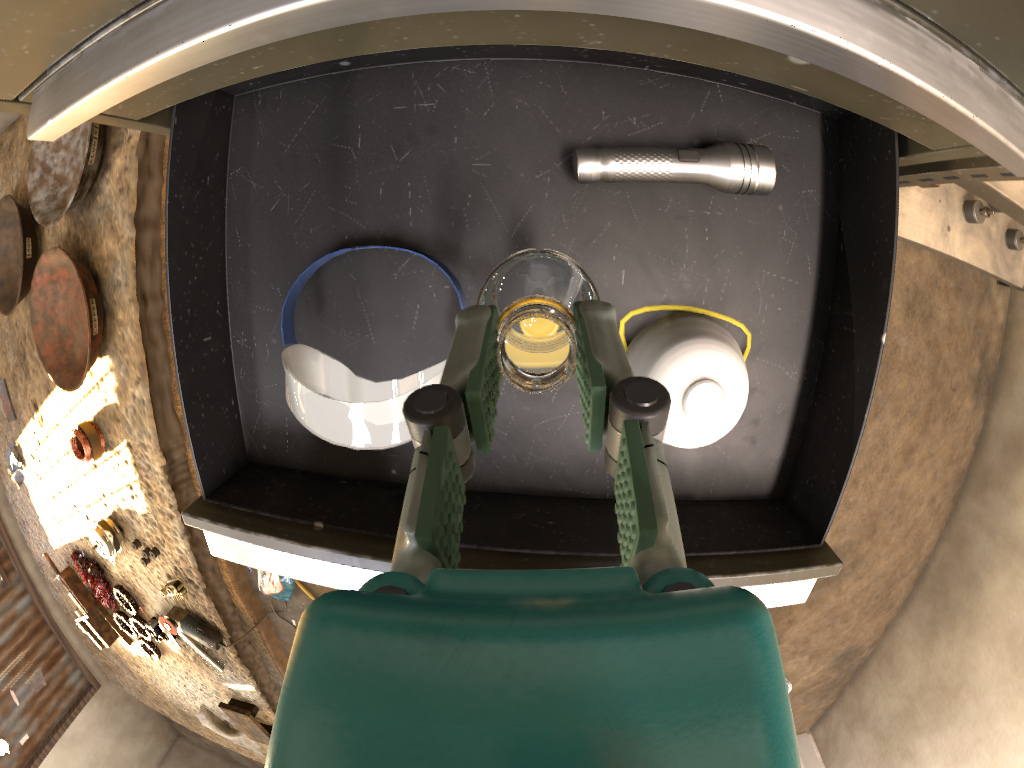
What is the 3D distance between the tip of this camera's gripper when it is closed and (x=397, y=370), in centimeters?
27.5

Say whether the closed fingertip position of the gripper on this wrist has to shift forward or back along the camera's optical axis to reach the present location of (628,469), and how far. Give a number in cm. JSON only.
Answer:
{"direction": "back", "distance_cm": 5.0}

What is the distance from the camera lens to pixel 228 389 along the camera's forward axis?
1.287ft

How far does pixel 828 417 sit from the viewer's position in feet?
1.108

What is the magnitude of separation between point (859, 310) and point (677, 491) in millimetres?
247

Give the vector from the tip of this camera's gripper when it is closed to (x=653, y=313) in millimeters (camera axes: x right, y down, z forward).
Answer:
(113, -53, 221)

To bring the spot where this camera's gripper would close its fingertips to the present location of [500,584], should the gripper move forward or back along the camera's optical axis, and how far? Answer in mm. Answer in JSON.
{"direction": "back", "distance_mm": 76}

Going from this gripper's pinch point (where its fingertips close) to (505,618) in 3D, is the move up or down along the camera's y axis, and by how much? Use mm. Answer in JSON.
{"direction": "down", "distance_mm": 38}

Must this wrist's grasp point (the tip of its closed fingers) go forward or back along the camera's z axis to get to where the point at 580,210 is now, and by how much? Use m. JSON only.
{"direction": "forward", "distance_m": 0.200}

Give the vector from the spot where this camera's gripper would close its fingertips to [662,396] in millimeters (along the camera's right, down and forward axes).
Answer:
(28, 11, -37)

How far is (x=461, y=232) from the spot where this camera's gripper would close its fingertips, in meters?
0.248

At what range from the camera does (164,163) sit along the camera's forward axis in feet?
2.230

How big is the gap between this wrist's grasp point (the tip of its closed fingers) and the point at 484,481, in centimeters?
29.9

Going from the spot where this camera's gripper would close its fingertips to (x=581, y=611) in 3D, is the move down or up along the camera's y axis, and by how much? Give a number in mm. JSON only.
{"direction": "down", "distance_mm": 38}

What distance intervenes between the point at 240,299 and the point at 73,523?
1553 millimetres

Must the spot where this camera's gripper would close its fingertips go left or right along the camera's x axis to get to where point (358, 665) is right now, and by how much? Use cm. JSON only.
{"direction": "left", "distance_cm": 2.8}

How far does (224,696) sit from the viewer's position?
1.136m

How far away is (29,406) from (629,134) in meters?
1.832

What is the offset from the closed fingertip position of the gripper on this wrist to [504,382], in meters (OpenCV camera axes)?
(-0.014, 0.006, 0.248)

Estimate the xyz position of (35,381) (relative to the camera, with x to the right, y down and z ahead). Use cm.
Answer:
(-150.6, -0.8, 78.3)
